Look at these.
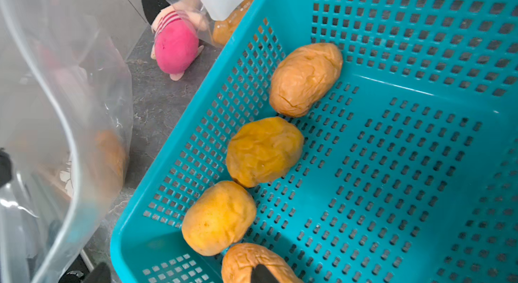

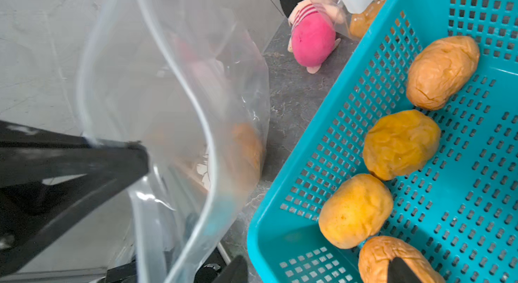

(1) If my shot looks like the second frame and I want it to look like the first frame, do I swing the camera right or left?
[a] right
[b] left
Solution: a
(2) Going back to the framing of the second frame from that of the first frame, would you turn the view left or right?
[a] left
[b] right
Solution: a
